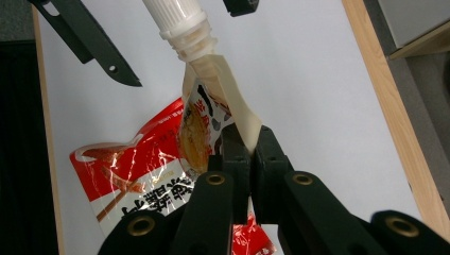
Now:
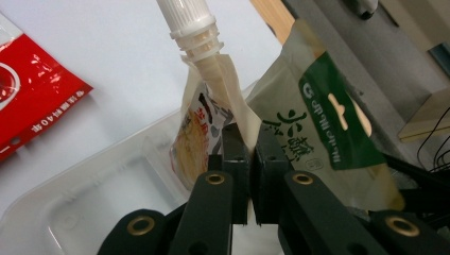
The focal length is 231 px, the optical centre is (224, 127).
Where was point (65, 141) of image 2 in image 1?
out of view
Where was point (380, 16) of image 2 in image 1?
out of view
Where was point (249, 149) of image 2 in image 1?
on the gripper
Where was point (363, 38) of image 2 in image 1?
out of view
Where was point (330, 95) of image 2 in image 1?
out of view
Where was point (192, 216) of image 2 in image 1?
on the gripper
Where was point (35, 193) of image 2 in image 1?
out of view
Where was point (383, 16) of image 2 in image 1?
out of view
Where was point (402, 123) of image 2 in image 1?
out of view
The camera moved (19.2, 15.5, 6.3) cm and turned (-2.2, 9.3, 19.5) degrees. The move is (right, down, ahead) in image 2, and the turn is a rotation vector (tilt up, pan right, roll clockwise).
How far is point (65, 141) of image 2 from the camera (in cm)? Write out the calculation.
In image 1: out of view, so can't triangulate
Estimated depth ≈ 22.4 cm
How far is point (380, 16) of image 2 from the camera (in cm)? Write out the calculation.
In image 1: out of view, so can't triangulate
Estimated depth ≈ 161.2 cm
